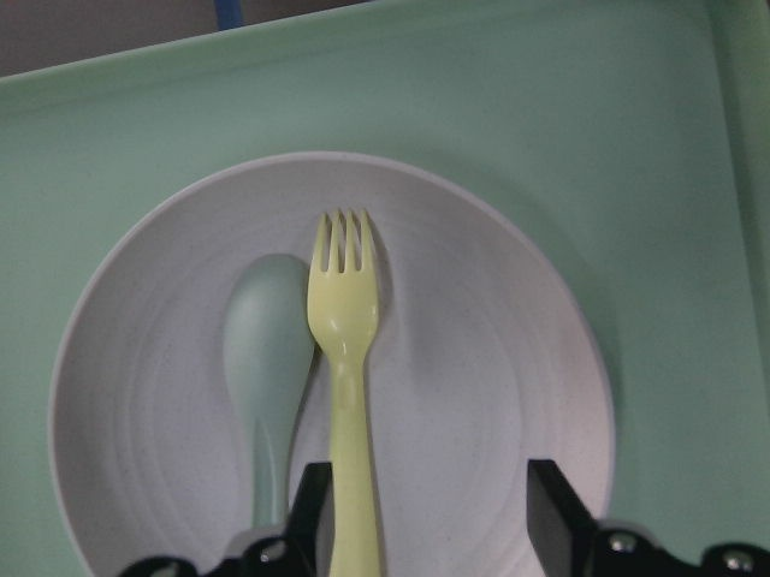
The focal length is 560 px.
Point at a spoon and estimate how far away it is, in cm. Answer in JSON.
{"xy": [268, 341], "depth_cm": 20.1}
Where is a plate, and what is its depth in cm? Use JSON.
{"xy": [487, 379], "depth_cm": 21.0}
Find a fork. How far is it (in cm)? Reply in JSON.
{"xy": [343, 311], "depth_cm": 20.1}
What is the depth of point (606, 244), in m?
0.210
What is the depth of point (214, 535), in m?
0.221
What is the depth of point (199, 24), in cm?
22.2
